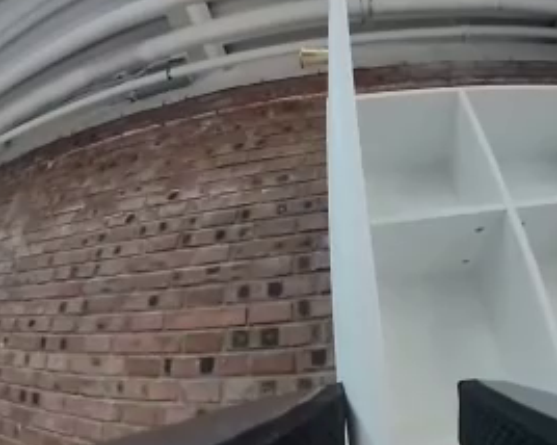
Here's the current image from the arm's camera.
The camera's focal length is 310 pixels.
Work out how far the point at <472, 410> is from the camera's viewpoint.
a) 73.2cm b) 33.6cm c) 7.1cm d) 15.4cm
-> c
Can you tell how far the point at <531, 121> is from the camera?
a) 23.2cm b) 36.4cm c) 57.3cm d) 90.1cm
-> c
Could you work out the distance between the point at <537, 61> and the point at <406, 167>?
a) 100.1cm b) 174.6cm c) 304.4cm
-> a
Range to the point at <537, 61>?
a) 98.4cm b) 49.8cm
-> a
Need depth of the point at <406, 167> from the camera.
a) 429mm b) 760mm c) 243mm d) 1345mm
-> b
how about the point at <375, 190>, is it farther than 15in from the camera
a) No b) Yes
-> b
